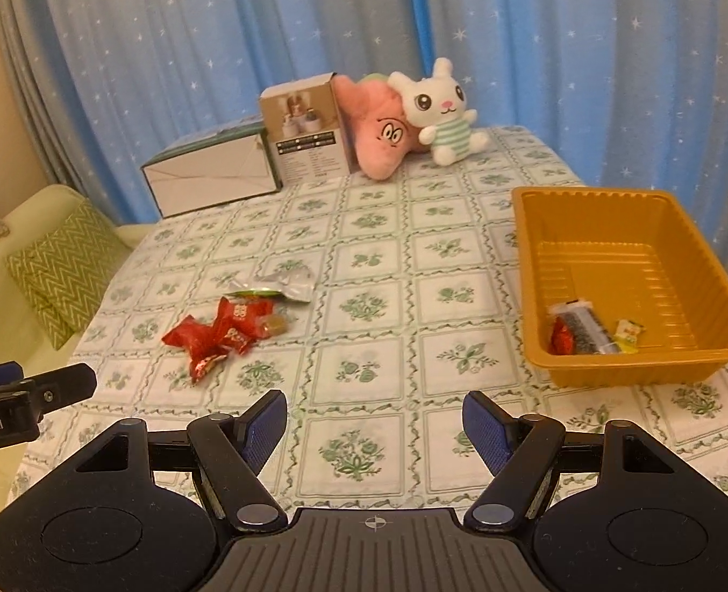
What's the camera depth reading for the spot at x=475, y=494?
10.1 in
I need to know which of the orange tray located at x=699, y=252 and the spot at x=410, y=261 is farther from the camera.
the spot at x=410, y=261
Depth reading at the whole table located at x=376, y=306?
17.0 in
Depth check: is the spot at x=648, y=389 in front of the spot at x=87, y=14 from the camera's point of view?
yes
Find the distance between the spot at x=657, y=81 and the camera.
24.1 in
the spot at x=619, y=165 further than 20 in from cam
yes
Camera-to-spot at x=603, y=372 range?
10.5 in
